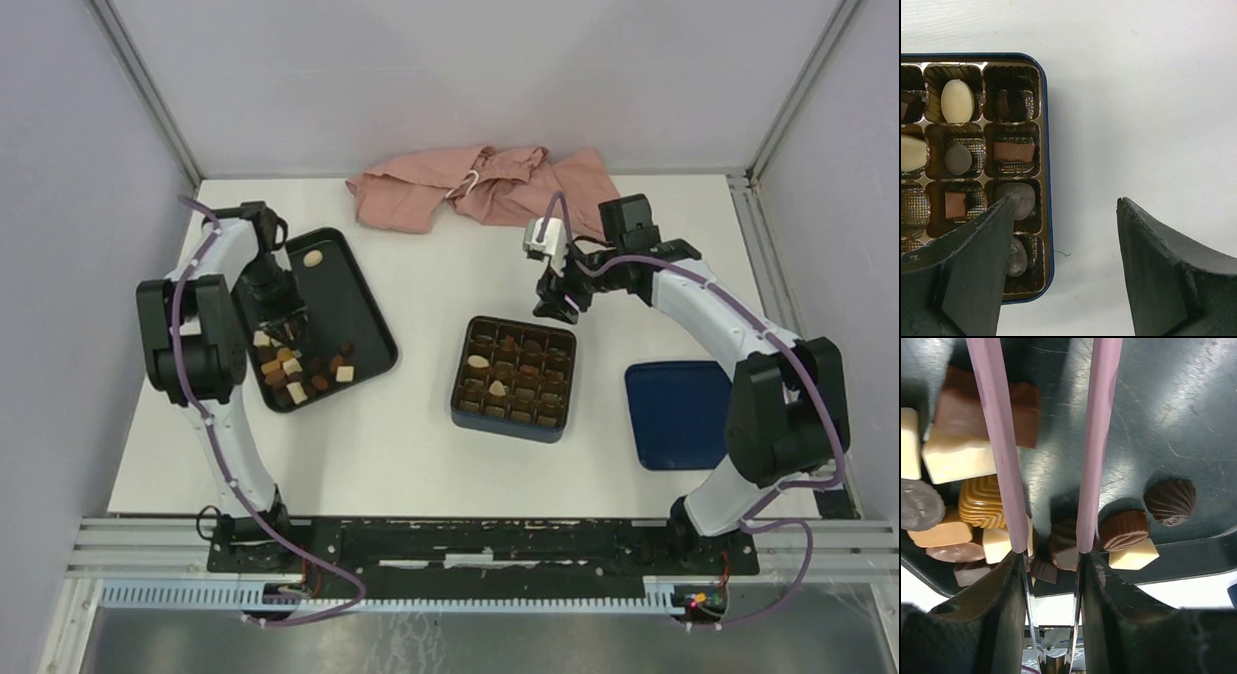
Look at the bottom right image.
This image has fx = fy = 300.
Confirm or deny: the ribbed dark round located at [1170, 501] is wider than 7 cm. (Y/N)
N.
How far does the camera sit from the ribbed dark round located at [1170, 501]? (in centimetres) Roughly is fine. Just the number.
17
